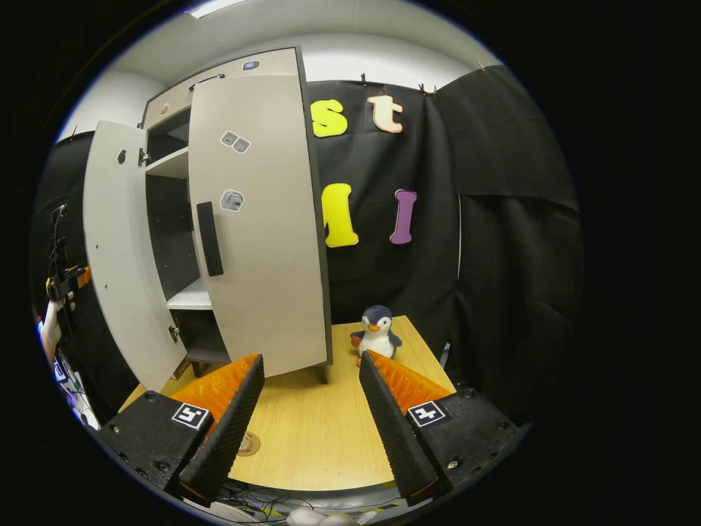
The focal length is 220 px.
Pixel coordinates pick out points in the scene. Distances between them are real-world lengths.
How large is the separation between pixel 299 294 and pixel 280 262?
90 mm

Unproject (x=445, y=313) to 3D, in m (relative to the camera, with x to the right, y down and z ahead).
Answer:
(0.571, 0.311, 1.175)

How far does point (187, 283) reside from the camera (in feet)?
1.944

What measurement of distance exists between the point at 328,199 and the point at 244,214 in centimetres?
56.1

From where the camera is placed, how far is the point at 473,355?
0.973m

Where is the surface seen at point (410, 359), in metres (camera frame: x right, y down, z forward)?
(0.236, 0.383, 0.704)

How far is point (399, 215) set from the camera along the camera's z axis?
3.249 ft

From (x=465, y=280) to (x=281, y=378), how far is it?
102.3cm

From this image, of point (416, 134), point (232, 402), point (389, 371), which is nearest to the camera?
point (232, 402)

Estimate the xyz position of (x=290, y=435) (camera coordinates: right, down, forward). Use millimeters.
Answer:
(-116, 479, 362)

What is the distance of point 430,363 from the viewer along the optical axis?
2.197 feet

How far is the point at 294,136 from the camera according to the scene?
364mm

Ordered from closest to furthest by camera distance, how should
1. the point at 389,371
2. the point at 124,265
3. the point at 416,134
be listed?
the point at 389,371 < the point at 124,265 < the point at 416,134

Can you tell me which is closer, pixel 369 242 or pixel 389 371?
pixel 389 371

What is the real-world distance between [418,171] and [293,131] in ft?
2.518

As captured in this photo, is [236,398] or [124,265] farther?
[124,265]

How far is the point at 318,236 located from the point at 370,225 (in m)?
0.575

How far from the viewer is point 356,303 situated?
1.082 meters

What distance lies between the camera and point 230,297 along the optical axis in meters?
0.411

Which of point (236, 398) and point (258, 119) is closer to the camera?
point (236, 398)

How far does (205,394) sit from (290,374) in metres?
0.660

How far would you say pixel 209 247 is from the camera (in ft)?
1.165

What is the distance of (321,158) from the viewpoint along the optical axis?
33.44 inches
